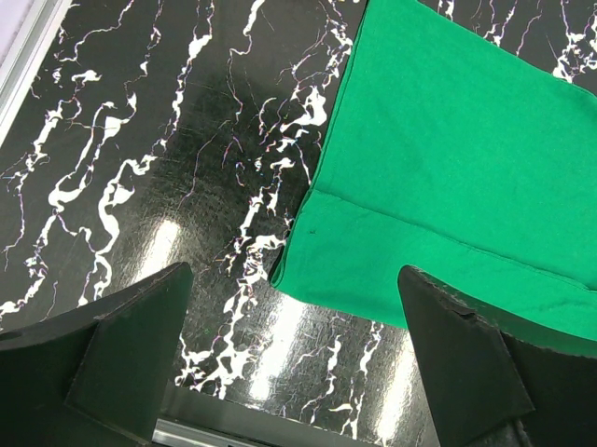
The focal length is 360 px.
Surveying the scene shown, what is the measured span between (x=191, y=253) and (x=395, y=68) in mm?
279

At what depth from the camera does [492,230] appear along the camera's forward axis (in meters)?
0.394

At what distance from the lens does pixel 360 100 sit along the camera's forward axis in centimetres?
36.9

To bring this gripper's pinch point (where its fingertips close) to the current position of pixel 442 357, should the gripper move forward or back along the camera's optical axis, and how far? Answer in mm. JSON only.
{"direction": "back", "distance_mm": 43}

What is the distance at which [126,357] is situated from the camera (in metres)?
0.095

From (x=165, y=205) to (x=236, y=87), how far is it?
131 mm

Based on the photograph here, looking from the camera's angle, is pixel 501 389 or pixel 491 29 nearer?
pixel 501 389

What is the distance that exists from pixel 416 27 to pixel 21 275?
0.447 m

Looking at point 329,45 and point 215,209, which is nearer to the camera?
point 215,209

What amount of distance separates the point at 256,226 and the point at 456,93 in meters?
0.260

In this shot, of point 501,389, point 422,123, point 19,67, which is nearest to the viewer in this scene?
point 501,389

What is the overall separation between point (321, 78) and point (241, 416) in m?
0.338

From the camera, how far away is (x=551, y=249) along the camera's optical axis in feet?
1.338

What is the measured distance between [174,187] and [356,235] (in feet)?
0.584

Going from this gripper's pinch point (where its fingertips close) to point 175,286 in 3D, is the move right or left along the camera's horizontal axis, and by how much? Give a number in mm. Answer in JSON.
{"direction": "left", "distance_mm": 43}

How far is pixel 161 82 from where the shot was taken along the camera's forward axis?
332 millimetres

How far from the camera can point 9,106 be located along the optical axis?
306mm

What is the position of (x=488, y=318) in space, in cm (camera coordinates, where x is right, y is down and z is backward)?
(4.7, 2.3, -8.9)

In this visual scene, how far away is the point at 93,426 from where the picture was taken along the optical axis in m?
0.081

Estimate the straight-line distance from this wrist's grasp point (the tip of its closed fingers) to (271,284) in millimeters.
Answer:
199

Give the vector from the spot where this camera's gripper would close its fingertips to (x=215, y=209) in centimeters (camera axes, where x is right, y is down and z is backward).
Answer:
(-7.7, -3.5, -18.9)

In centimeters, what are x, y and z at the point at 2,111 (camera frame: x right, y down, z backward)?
(-25.2, -9.8, -30.5)

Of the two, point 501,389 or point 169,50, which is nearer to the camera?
point 501,389

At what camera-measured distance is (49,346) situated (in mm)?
66

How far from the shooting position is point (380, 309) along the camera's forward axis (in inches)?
14.23

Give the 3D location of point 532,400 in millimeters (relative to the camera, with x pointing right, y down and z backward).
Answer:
(42, 32, -65)

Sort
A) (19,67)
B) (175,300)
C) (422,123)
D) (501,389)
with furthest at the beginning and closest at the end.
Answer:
(422,123) → (19,67) → (175,300) → (501,389)
